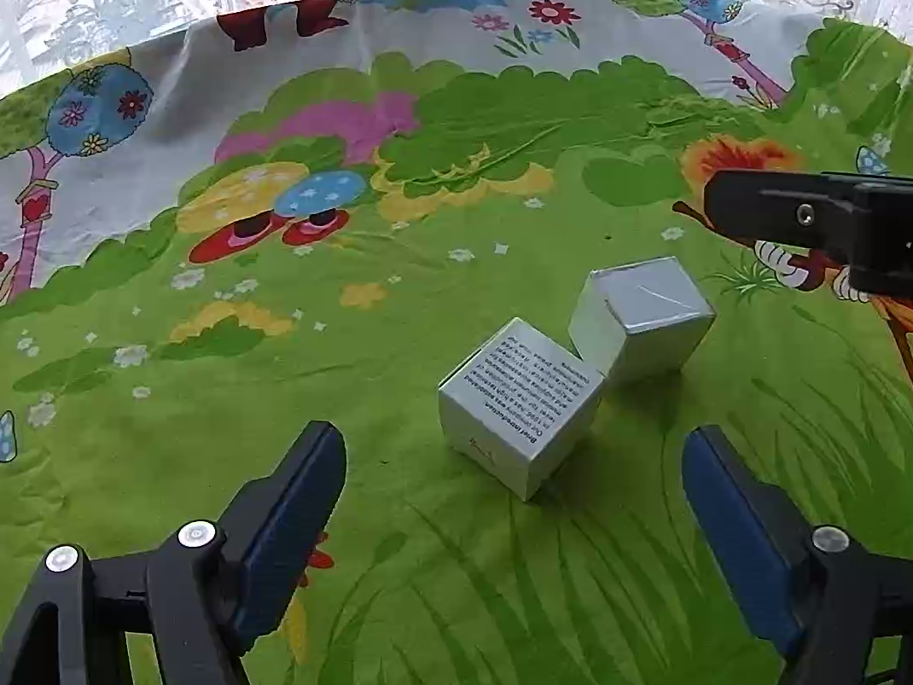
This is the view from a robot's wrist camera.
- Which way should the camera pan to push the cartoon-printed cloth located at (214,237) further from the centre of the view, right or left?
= right
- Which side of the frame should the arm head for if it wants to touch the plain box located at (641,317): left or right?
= right
